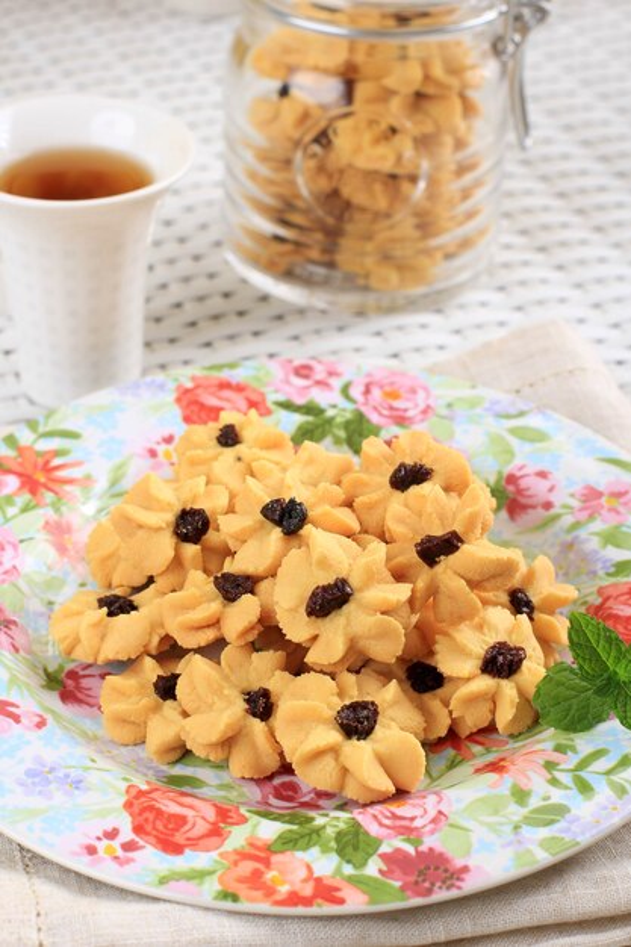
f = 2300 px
**Tell me the distance between the camera and the green mint leaf at pixel (x=569, y=701). Report lengths in cm. A rough figure will do.**
66 cm

**Which is the more distant of the flower-shaped butter cookie at pixel (x=347, y=738) and the surface at (x=545, y=486)?**
the surface at (x=545, y=486)

**The stack of cookies at pixel (x=313, y=607) is how far from the camera in cm? A rough figure will do.**
65 cm

**Let me know the depth of the surface at (x=321, y=710). Report lengths in cm. A rough figure will do.**
65 cm

**From where the camera stands, is the surface at (x=214, y=383) or the surface at (x=469, y=699) closer?**
the surface at (x=469, y=699)

**Could you work out the distance between the flower-shaped butter cookie at pixel (x=347, y=738) and the stack of cookies at pixel (x=313, y=607) in cm? A rough figure will do.**
4 cm

**What's the spatial distance between the green mint leaf at pixel (x=569, y=701) and the surface at (x=469, y=699) in cm? A rough figure will do.**
3 cm

